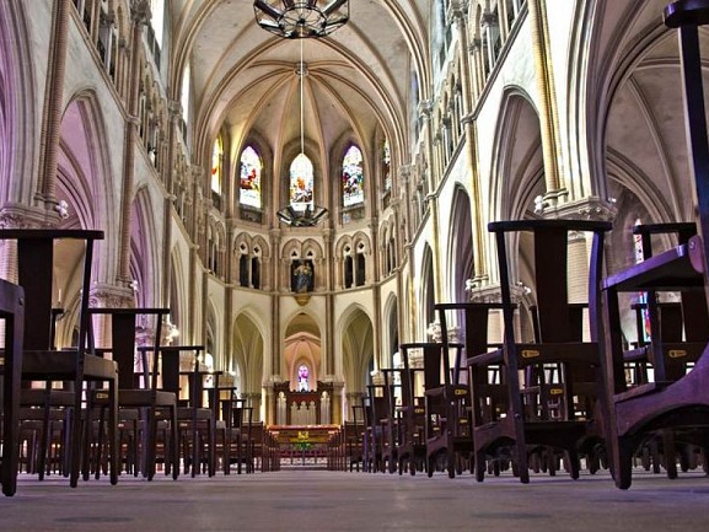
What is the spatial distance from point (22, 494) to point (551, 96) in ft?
34.4

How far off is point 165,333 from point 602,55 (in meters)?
12.6

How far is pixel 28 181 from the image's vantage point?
10.7 meters

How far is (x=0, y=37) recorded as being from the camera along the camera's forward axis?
414 inches

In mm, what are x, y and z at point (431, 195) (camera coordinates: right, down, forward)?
(2023, -1840, 21818)

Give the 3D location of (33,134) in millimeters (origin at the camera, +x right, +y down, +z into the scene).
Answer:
(-4362, -1790, 10958)

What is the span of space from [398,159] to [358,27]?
15.3ft

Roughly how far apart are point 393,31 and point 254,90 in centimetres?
659

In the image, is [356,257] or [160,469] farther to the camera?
[356,257]

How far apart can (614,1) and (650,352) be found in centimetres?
803

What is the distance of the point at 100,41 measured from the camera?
1480 centimetres

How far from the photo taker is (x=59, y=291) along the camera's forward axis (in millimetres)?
24715

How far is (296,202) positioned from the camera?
32264 millimetres

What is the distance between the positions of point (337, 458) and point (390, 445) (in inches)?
382

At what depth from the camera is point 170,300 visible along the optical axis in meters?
22.5

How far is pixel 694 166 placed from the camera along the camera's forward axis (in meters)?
2.33

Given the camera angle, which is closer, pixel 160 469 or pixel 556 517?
pixel 556 517

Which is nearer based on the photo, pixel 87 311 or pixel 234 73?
pixel 87 311

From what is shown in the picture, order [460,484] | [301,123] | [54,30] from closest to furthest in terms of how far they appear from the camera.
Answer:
[460,484] < [54,30] < [301,123]

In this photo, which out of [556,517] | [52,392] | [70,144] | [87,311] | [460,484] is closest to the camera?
[556,517]

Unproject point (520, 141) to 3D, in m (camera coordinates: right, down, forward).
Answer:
(3.15, -2.36, 15.93)

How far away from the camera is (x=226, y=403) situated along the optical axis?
10.5m

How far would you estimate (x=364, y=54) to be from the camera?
1076 inches
